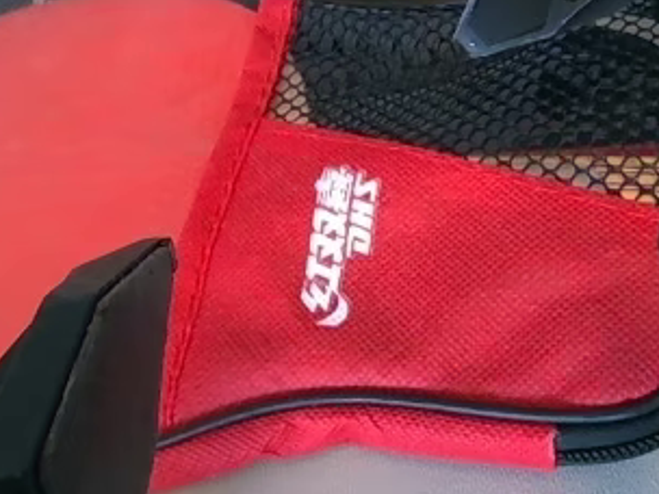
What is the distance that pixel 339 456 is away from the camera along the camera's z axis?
19.6cm

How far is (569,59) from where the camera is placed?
8.42 inches

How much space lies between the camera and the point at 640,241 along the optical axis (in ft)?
0.594

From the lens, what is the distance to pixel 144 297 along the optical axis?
114 mm

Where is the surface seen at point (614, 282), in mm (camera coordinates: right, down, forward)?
(61, 8, 181)

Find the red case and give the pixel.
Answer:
(421, 289)

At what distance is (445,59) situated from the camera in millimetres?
226

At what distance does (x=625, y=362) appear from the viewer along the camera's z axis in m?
0.174

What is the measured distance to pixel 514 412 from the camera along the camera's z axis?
0.177 m

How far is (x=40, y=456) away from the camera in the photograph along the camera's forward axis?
8.2 cm
